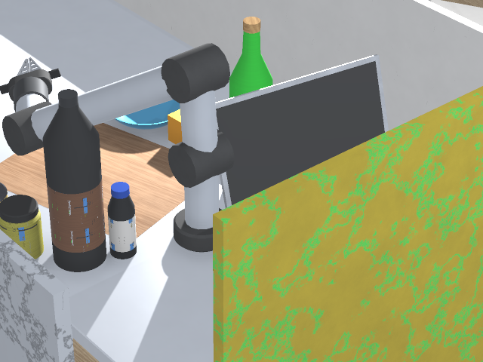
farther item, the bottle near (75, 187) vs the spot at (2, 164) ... The spot at (2, 164)
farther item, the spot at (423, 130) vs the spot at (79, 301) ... The spot at (79, 301)
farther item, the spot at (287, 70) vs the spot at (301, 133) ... The spot at (287, 70)
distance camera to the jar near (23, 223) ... 212 centimeters
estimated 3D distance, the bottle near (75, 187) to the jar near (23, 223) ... 13 centimeters
